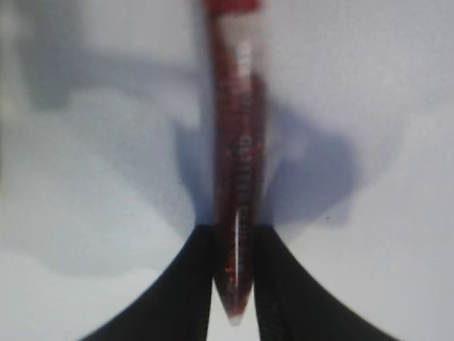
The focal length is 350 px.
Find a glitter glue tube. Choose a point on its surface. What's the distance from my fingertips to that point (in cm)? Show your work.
Where the fingertips would meet: pixel (234, 250), depth ≈ 12.0 cm
Glitter glue tube: pixel (234, 20), depth ≈ 8.7 cm
Ahead = object depth - fingertip depth = 8.7 - 12.0 = -3.3 cm
Right of the fingertips ≈ -0.1 cm
Down from the fingertips ≈ -6.6 cm
Distance = √(ahead² + right² + down²) = √((-3.3)² + (-0.1)² + (-6.6)²) = 7.4 cm
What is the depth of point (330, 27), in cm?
9.1
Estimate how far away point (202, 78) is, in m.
0.093
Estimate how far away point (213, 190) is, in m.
0.108
